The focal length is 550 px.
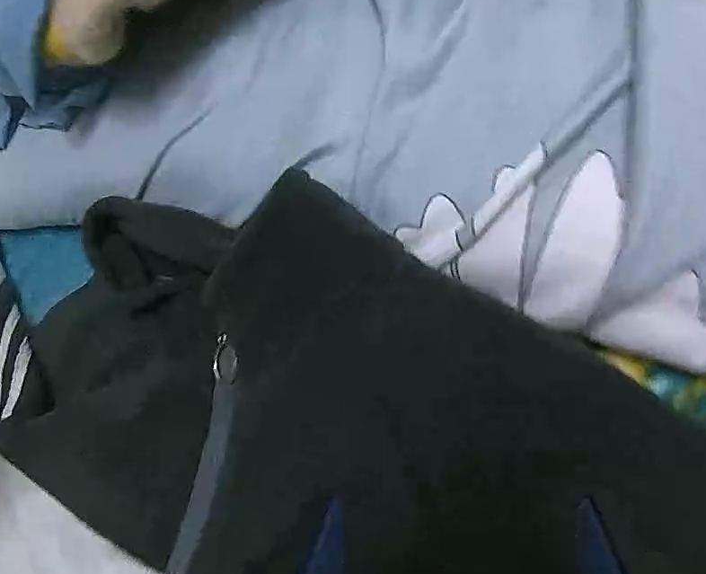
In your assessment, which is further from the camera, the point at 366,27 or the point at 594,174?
the point at 366,27

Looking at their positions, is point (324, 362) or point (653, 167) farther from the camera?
point (324, 362)

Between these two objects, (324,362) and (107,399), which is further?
(107,399)

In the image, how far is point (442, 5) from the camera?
196 millimetres

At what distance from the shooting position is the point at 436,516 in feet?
0.534

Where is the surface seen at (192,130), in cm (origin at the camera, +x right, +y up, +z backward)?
(-7.8, 7.5, -24.9)

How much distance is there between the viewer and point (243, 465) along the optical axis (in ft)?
0.672

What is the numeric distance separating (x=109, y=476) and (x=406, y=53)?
0.225 metres

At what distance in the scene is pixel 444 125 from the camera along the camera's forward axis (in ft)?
0.620

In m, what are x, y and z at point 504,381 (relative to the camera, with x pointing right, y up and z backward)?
(0.045, -0.028, -0.159)

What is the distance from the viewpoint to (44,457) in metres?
0.254

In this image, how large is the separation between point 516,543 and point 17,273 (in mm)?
364

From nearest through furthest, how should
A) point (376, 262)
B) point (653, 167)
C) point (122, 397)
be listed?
point (653, 167)
point (376, 262)
point (122, 397)

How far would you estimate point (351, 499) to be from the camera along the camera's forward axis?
0.176 meters

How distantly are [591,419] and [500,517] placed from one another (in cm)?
4.2

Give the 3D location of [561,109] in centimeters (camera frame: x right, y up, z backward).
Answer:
(6.7, 6.1, -16.8)

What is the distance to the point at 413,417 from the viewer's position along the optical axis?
0.557 ft

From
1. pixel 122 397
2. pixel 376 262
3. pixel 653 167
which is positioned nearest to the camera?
pixel 653 167

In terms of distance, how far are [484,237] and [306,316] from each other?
2.61 inches

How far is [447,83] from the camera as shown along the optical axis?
0.190m

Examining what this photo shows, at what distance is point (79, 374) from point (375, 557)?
7.08 inches

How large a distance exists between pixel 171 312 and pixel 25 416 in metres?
0.124

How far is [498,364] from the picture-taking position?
0.526 ft
